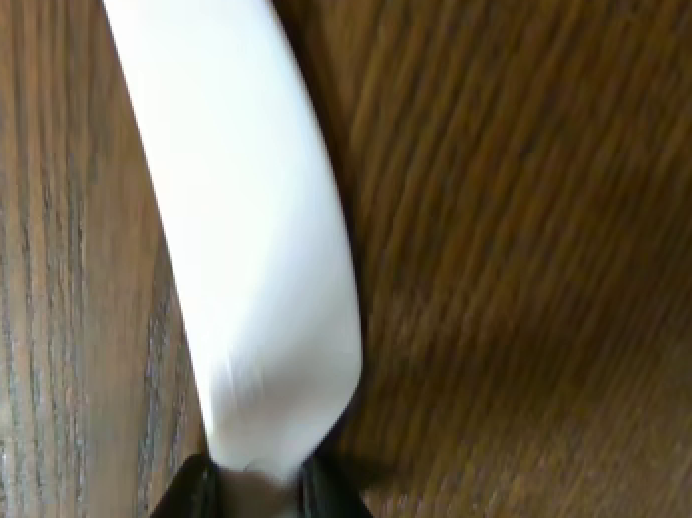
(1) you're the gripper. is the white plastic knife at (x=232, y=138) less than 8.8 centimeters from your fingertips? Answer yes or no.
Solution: Yes.
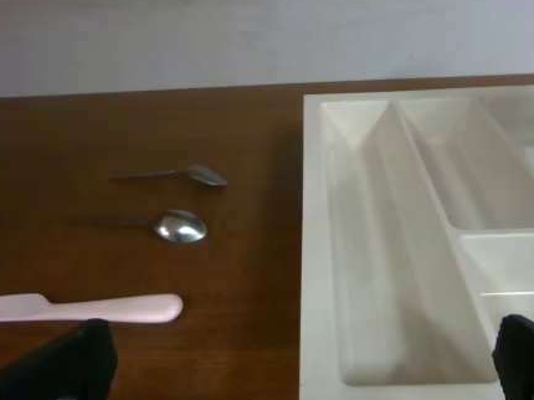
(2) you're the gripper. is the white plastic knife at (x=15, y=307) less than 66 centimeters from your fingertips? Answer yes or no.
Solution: Yes.
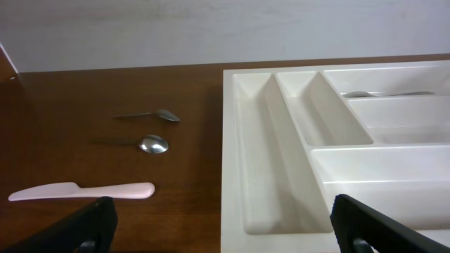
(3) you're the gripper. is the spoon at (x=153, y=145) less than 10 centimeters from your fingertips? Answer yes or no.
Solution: No.
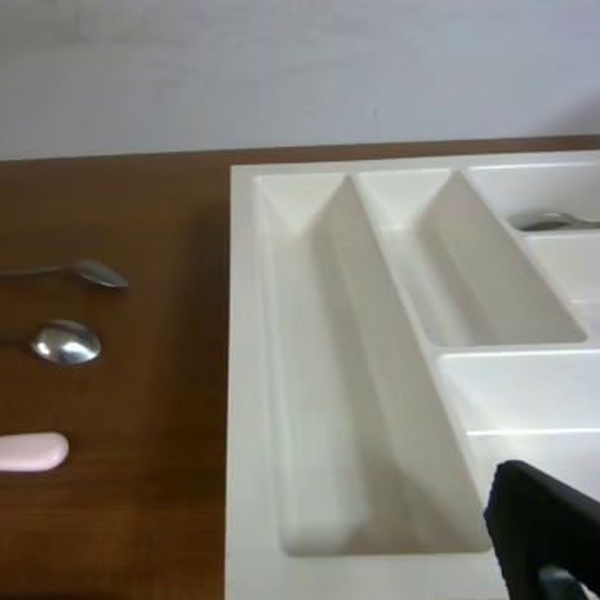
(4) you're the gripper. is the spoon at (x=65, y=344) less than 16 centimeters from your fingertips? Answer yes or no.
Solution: No.
